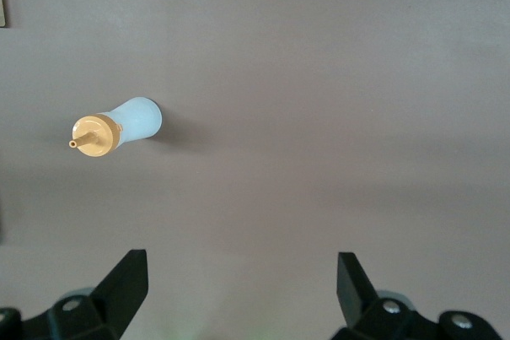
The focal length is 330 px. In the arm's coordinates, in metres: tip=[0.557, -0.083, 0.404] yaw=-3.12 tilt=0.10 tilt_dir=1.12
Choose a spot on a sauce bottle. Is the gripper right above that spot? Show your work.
Sauce bottle: pixel (122, 126)
Spot straight below the gripper: (268, 127)
Gap right in the picture ~ -0.190 m
Gap up in the picture ~ 0.025 m
Picture right, in the arm's axes = (cos(yaw), sin(yaw)) = (cos(-3.12), sin(-3.12)) = (-1.000, -0.022)
Picture up, in the arm's axes = (-sin(yaw), cos(yaw)) = (0.022, -1.000)
Move = gap right * picture right + gap up * picture up = -0.190 * (-1.000, -0.022) + 0.025 * (0.022, -1.000) = (0.191, -0.021) m
Goal = tip + move = (0.557, -0.083) + (0.191, -0.021) = (0.748, -0.104) m
Distance to move = sqrt(0.191**2 + (-0.021)**2) = 0.192 m
Lined up (within 0.02 m)? 0.192 >= 0.02, so no
